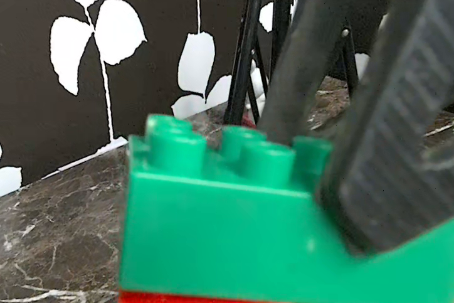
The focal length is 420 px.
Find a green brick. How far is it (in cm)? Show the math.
Location: (227, 229)
Opposite edges: (295, 302), (310, 138)
Size in the image = √((310 − 295)² + (302 − 138)²) = 165 px
Real size ≈ 2.6 cm
Distance from the camera = focal length × real size / size in the image = 420 × 2.6 / 165 = 6.6 cm
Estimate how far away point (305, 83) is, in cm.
9.3
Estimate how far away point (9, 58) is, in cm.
50.4
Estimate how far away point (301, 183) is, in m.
0.069
